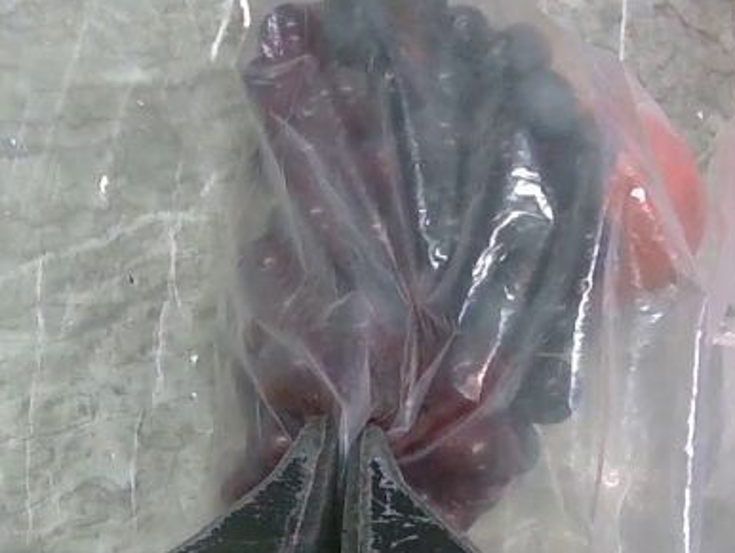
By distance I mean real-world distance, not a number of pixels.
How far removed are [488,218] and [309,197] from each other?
43 mm

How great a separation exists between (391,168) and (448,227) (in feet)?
0.065

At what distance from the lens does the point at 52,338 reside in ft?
0.584

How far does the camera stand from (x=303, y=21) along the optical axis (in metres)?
0.203

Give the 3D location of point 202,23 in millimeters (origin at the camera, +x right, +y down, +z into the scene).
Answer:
(-48, -73, 226)

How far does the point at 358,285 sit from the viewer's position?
16.8cm

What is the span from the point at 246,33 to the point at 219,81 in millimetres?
19

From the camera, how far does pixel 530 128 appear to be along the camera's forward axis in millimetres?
198

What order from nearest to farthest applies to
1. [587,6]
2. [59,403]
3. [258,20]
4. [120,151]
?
1. [59,403]
2. [120,151]
3. [258,20]
4. [587,6]

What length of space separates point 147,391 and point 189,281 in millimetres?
32

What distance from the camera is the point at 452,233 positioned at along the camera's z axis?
17.8 cm

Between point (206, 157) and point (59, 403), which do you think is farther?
point (206, 157)

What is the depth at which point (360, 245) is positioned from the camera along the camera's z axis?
6.82 inches

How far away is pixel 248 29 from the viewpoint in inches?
9.11

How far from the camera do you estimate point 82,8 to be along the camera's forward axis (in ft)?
0.685

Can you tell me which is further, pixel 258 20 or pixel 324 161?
pixel 258 20

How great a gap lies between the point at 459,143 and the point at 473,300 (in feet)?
0.132

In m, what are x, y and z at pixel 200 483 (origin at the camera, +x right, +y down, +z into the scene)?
(-0.042, 0.052, 0.184)

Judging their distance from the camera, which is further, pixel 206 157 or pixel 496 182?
pixel 206 157

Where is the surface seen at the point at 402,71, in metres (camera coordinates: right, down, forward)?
(0.009, -0.051, 0.192)

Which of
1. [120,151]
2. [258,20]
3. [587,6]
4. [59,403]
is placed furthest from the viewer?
[587,6]

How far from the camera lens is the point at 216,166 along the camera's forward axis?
0.700 feet
